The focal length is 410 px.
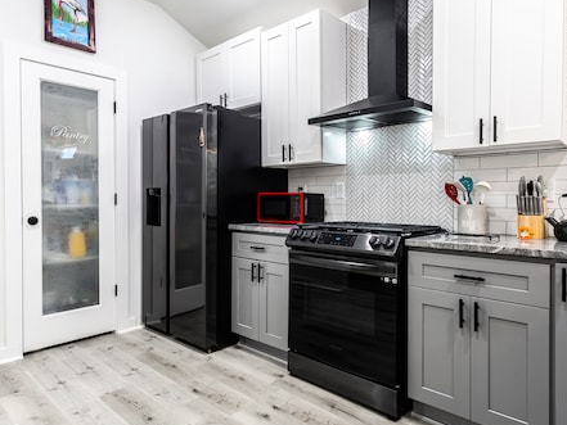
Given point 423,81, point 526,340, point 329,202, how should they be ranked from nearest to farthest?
point 526,340
point 423,81
point 329,202

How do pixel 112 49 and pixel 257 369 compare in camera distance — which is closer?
pixel 257 369

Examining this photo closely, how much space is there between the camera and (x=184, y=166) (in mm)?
3250

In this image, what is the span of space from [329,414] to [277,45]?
2656mm

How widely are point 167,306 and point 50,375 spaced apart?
0.92 metres

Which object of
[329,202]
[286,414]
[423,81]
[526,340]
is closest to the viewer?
[526,340]

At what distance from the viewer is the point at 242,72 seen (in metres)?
3.56

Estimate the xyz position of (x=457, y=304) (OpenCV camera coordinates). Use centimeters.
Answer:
(84, 44, 192)

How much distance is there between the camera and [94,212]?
348cm

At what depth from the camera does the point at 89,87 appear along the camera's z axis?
341 cm

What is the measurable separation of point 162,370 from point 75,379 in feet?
1.72

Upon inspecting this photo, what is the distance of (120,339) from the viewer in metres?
3.44

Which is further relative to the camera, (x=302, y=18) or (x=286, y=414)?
(x=302, y=18)

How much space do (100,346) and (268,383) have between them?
4.92 feet

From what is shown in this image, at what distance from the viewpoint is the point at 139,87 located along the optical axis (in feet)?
12.2

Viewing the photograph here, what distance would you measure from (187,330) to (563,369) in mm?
2538

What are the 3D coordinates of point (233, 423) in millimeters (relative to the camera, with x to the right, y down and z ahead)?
(-251, 1079, 2137)

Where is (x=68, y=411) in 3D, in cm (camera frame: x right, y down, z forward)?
(-115, 107, 230)

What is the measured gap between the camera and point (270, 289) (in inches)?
115

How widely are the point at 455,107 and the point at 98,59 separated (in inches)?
113

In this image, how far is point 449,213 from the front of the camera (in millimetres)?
2615

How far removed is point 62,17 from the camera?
3.25 m

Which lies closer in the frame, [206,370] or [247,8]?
[206,370]
